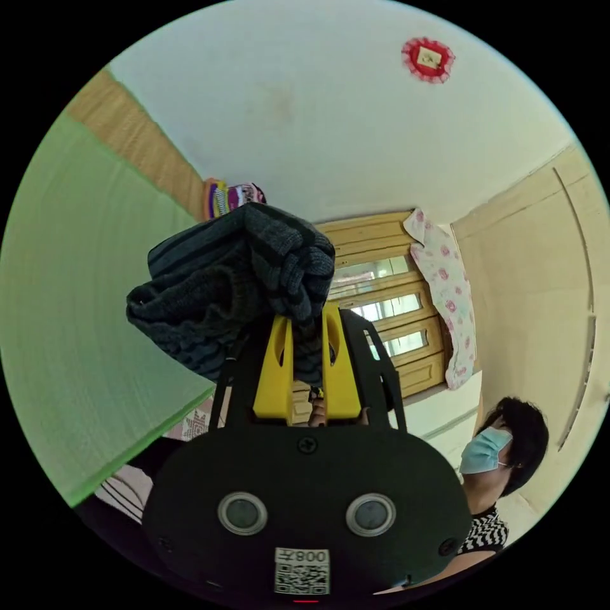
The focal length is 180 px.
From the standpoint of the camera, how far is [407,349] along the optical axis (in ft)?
5.309

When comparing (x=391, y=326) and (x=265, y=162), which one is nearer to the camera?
(x=265, y=162)

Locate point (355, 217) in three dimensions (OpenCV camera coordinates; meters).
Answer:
(0.454, -0.889, 1.522)

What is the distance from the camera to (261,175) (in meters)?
0.802

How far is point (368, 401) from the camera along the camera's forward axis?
0.064 metres

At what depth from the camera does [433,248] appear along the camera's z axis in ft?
4.848

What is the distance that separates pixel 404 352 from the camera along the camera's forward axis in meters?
1.621

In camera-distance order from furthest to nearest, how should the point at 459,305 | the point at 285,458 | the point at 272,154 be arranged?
the point at 459,305, the point at 272,154, the point at 285,458

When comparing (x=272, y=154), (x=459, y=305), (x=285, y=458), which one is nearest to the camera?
(x=285, y=458)

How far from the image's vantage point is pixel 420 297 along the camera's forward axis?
1.553m

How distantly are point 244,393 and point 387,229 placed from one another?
181.8cm

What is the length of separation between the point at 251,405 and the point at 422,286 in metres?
1.886

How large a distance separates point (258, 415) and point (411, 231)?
1895mm

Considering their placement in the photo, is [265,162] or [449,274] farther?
[449,274]

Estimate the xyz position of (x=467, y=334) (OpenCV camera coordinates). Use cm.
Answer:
(164.6, 23.5, 138.7)

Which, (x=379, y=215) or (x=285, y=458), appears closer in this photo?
(x=285, y=458)

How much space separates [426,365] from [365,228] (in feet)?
4.957

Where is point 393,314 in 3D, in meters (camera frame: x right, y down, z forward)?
(0.834, 0.023, 1.616)

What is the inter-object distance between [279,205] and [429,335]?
1.800 m

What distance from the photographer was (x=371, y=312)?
1.629 m

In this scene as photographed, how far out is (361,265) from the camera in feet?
5.222

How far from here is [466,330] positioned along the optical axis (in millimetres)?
1394

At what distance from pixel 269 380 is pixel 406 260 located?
5.967 ft
